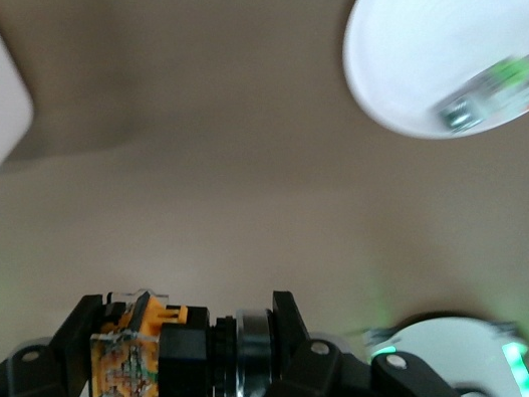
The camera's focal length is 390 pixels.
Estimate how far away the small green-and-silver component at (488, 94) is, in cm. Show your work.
True size ≈ 4.5 cm
Endpoints: (478, 74), (502, 122)
Size in the image = √((502 - 478)² + (122 - 74)²) = 54 px
Distance = focal length × true size / size in the image = 390 × 4.5 / 54 = 32.5 cm
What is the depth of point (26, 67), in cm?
38.8
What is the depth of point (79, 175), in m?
0.463
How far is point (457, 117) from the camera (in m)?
0.334
